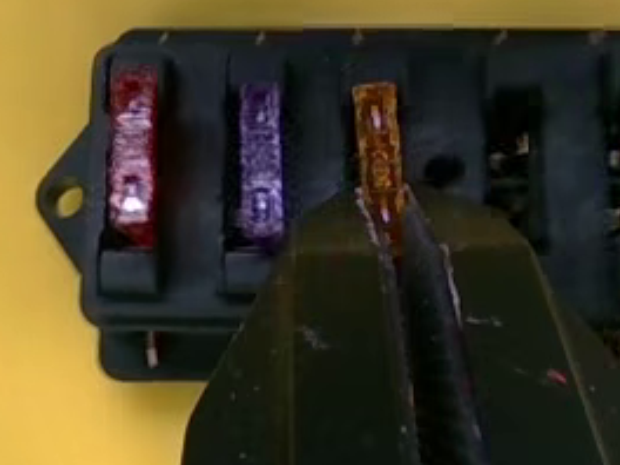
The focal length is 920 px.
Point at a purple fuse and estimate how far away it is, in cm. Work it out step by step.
Position in the image: (259, 160)
Opposite edges: (260, 85), (260, 247)
Apparent span = 247 - 85 = 162 px
Physical span ≈ 2.0 cm
Depth = focal length × physical span / apparent span = 920 × 2.0 / 162 = 11.4 cm
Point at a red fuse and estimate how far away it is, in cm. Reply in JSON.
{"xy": [132, 160], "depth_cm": 10.8}
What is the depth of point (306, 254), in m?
0.08
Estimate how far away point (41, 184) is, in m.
0.13
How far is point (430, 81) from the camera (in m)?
0.12
